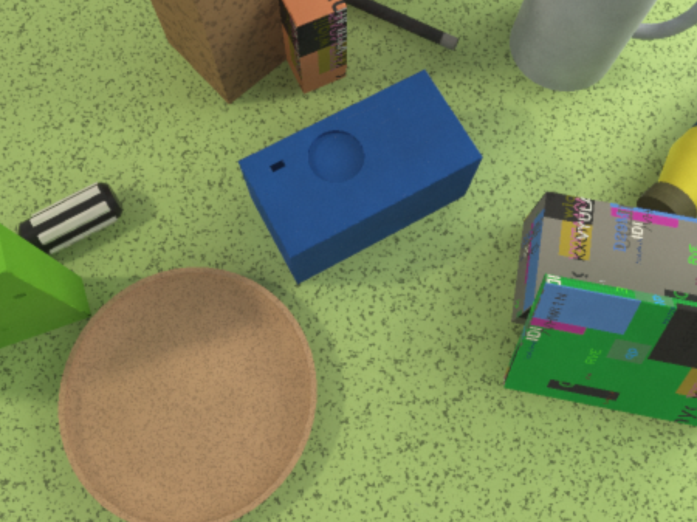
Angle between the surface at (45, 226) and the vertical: 82 deg
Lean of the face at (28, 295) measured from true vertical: 0 deg
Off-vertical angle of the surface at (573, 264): 90 deg
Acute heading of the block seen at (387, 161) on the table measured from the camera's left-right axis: 29 deg
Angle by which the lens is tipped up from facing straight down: 15 deg
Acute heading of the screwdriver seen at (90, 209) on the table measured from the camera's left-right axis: 30 deg
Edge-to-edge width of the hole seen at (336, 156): 1.2 inches
